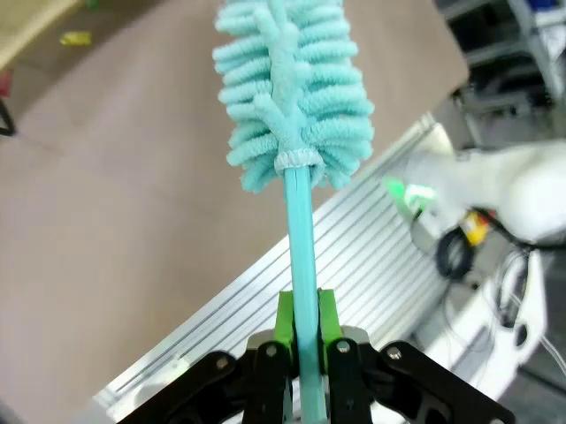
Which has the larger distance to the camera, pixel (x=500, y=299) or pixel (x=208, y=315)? Pixel (x=500, y=299)
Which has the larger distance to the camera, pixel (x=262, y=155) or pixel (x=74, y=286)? Pixel (x=74, y=286)
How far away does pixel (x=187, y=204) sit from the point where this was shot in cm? 44.9cm
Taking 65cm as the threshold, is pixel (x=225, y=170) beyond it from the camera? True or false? False
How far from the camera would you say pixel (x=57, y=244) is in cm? 38.7cm
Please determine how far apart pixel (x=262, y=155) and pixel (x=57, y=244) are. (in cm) 42.5cm
